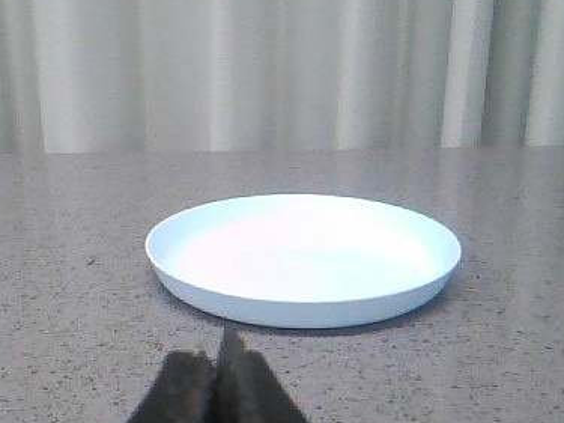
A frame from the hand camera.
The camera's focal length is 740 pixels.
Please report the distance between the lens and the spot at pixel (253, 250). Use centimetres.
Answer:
48.4 cm
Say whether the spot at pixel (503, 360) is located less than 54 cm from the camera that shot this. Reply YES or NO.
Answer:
YES
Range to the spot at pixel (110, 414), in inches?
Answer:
11.7 in
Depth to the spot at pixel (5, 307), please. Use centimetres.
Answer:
39.6 cm
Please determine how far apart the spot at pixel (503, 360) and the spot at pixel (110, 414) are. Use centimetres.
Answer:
18.1 cm
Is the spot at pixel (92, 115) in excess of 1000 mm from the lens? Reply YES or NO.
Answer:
NO
